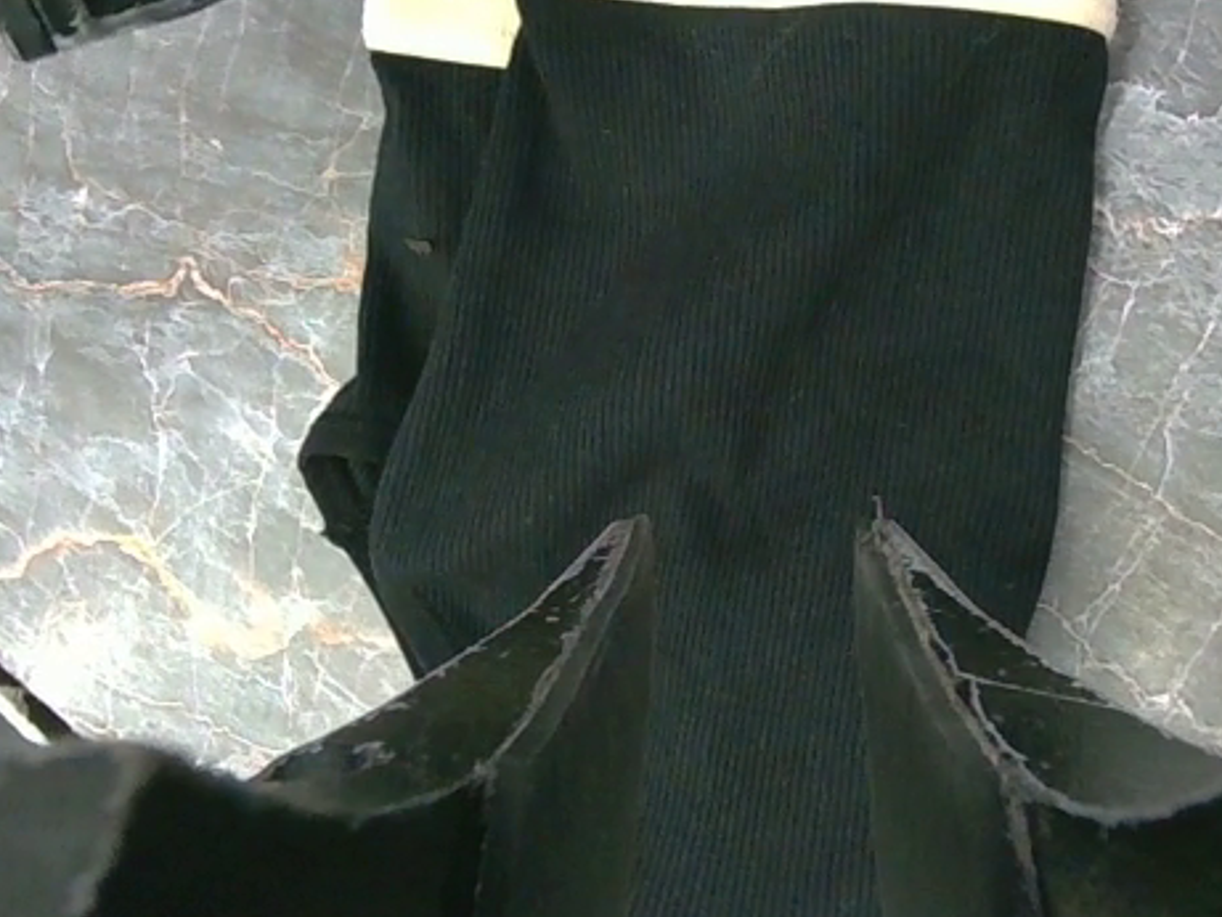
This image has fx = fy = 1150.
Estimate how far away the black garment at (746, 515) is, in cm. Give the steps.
Real span ≈ 14.8 cm
Edge pixels: (306, 462), (1048, 552)
Span in pixels = √((1048 - 306)² + (552 - 462)²) = 747 px
Distance = focal length · real span / span in pixels = 1150 · 14.8 / 747 = 22.8 cm
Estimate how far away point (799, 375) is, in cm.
21.9
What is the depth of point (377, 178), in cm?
24.2
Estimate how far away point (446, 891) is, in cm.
5.6
